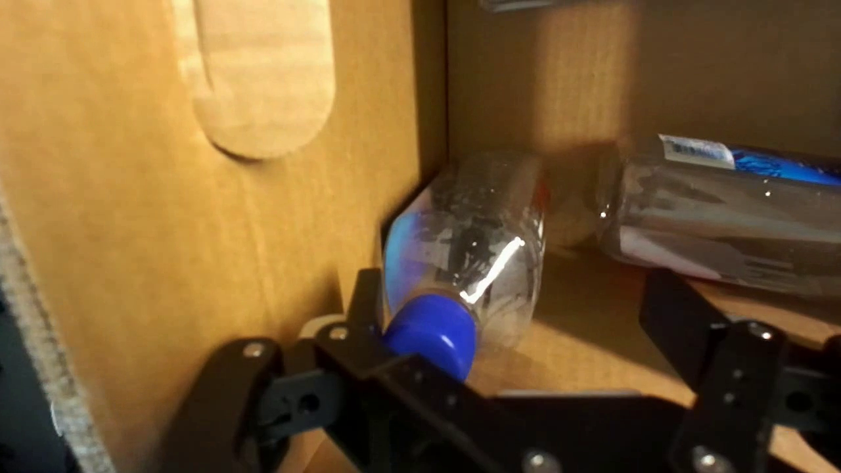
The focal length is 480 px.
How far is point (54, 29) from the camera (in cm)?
6.8
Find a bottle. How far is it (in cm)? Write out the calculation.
Position in the image: (719, 211)
Endpoints: (713, 279), (732, 145)
Size in pixels = sqrt((732 - 713)^2 + (279 - 145)^2) = 135 px
Actual size: about 6.8 cm
Distance = focal length * actual size / size in pixels = 480 * 6.8 / 135 = 24.2 cm
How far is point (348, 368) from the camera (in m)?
0.100
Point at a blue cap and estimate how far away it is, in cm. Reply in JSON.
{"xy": [430, 330], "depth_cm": 14.2}
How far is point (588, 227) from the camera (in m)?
0.294
